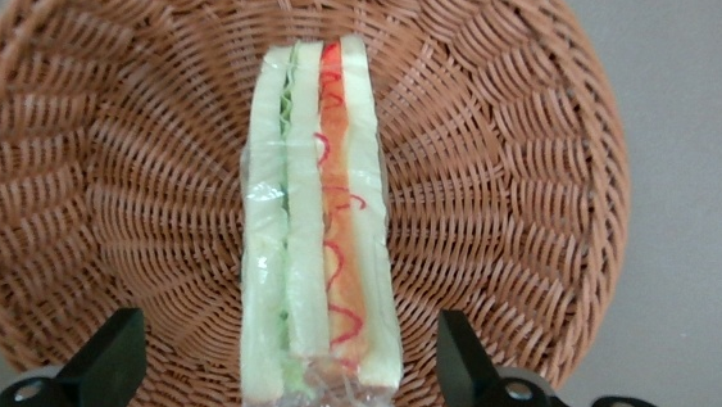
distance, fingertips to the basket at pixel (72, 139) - 15.5 cm.
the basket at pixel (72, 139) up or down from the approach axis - Up.
